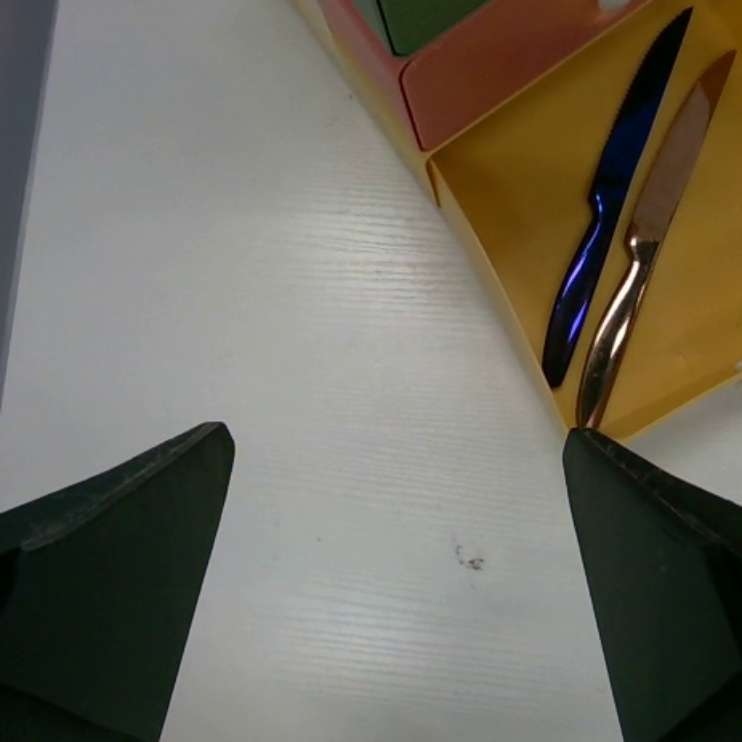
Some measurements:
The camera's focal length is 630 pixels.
1. In the photo, does the blue knife at (603, 213) sit to the right or to the left of the fingertips?
right
2. is the claw on the left of the copper knife at (643, 245)? (yes/no)
Yes
3. Hey, if I nudge the gripper 10 cm forward, are the fingertips going to end up short of the copper knife at (643, 245)? (yes/no)
Yes
